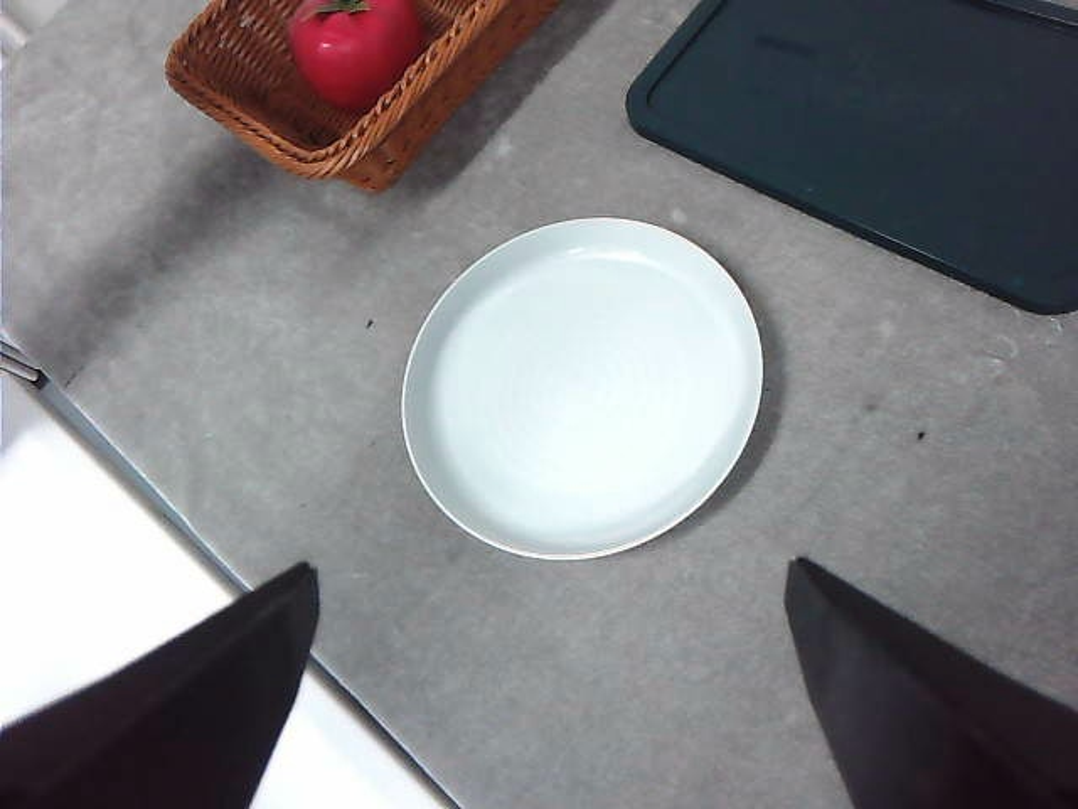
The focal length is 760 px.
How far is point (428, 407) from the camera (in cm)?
40.9
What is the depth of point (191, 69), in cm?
49.8
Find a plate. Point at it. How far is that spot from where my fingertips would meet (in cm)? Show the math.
Where the fingertips would meet: pixel (558, 584), depth ≈ 12.3 cm
Plate: pixel (581, 385), depth ≈ 39.4 cm
Ahead = object depth - fingertip depth = 39.4 - 12.3 = 27.1 cm
Right of the fingertips ≈ 1.4 cm
Down from the fingertips ≈ -3.9 cm
Total distance = √(ahead² + right² + down²) = √(27.1² + 1.4² + (-3.9)²) = 27.4 cm
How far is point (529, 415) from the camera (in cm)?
39.6
